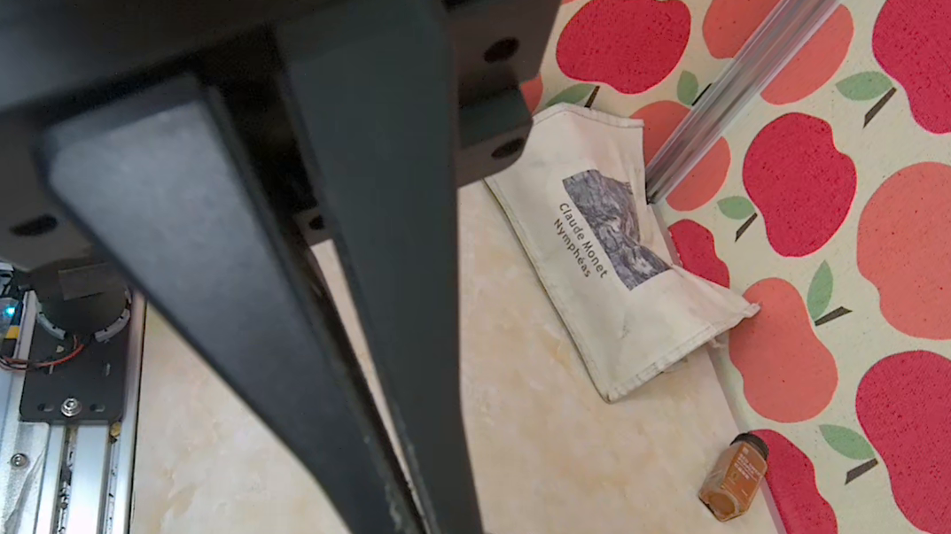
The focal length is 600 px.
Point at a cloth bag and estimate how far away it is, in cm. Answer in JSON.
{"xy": [641, 311], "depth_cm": 71.4}
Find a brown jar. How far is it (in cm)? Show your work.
Pixel: (741, 466)
Edges: (713, 513), (760, 439)
Span in the image = √((760 − 713)² + (513 − 439)²) = 88 px
True span ≈ 10.9 cm
Distance = focal length × true span / span in the image = 600 × 10.9 / 88 = 74.3 cm
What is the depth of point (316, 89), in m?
0.071
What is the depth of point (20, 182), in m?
0.076
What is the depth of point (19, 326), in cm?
49.8
